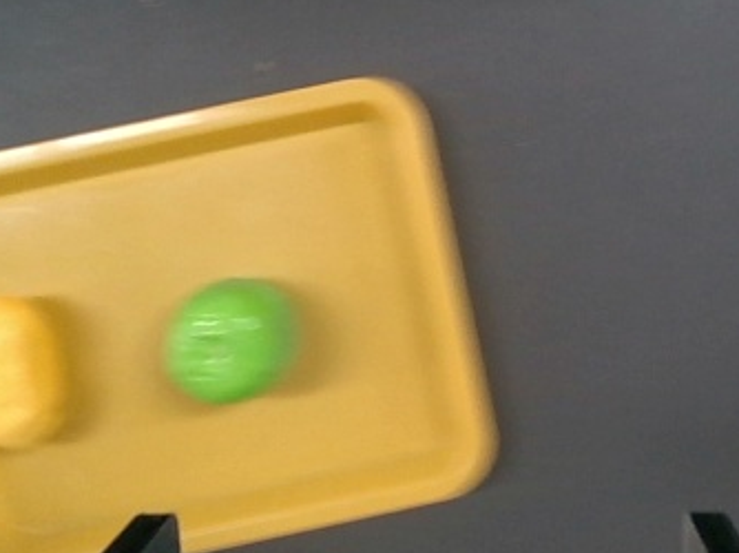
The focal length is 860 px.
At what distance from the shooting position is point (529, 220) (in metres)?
0.54

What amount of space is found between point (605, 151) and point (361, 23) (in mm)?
173

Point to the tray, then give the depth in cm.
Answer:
(357, 217), 54.1 cm

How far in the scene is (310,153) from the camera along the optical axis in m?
0.54

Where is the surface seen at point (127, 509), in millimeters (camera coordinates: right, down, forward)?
(-150, 147, 566)

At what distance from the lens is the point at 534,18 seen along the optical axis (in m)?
0.52

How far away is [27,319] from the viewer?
52.5 centimetres

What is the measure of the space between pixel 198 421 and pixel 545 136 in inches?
11.17

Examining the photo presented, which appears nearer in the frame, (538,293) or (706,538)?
(706,538)

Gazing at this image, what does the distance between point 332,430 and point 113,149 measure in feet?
0.71

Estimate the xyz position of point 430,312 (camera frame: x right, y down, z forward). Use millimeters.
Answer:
(39, 22, 529)

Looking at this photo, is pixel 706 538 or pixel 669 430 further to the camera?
pixel 669 430

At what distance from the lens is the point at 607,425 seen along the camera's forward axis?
1.795 feet

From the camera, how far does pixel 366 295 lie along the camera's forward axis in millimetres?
545

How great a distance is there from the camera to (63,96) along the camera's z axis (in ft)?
1.79

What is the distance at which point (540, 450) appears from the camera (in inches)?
21.69

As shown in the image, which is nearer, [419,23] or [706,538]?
[706,538]

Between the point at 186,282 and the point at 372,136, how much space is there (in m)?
0.15
